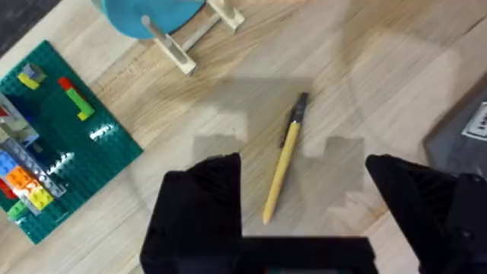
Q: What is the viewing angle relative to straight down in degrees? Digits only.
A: 2
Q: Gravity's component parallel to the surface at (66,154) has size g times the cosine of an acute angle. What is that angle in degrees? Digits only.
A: 89
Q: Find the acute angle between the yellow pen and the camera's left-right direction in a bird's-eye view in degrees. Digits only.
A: 74
